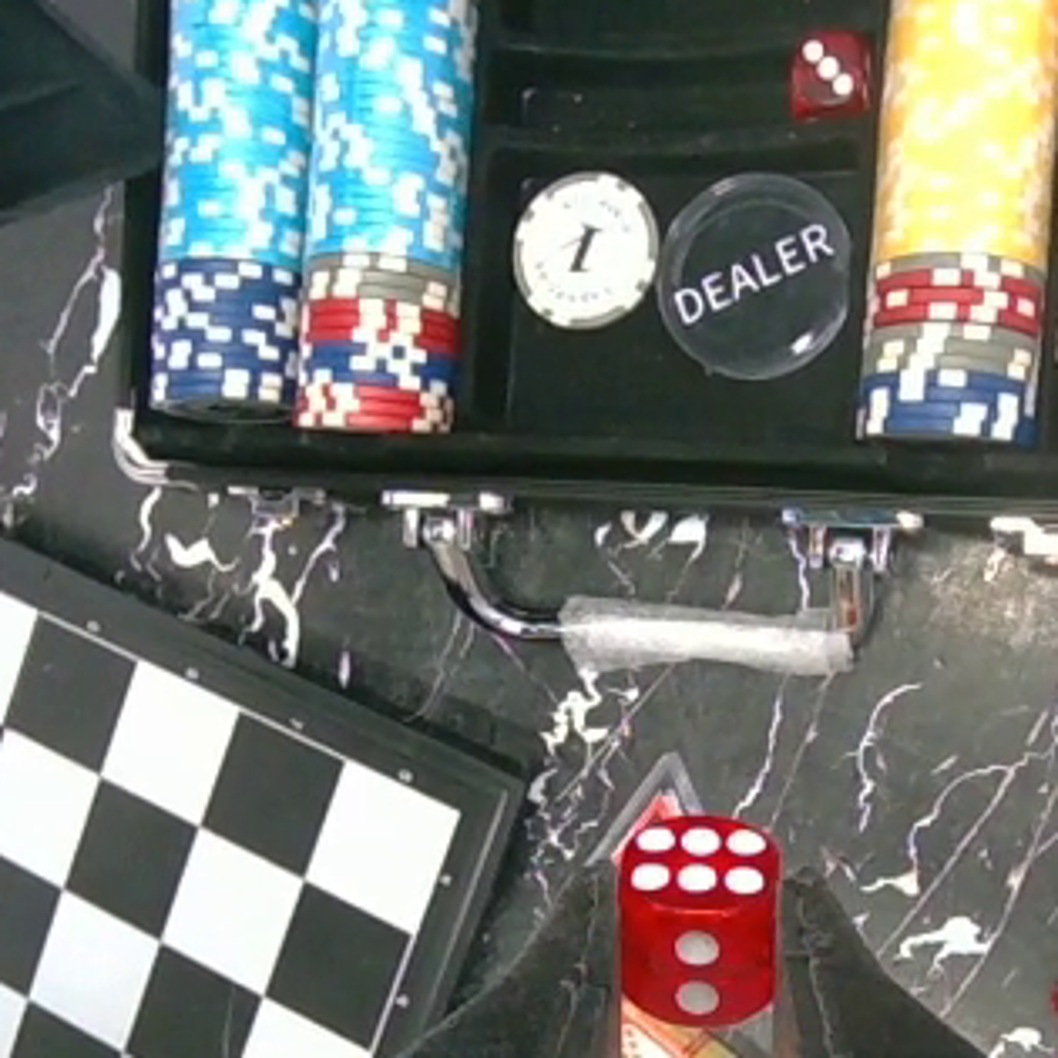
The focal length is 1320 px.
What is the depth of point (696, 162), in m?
0.330
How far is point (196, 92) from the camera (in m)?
0.326
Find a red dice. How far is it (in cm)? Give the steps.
Pixel: (696, 874)
Edges: (700, 817), (700, 1026)
Span in pixels = 1026 − 817 = 209 px
Actual span ≈ 2.3 cm
Depth = focal length × actual span / span in pixels = 1320 × 2.3 / 209 = 14.5 cm
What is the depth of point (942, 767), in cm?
33.2
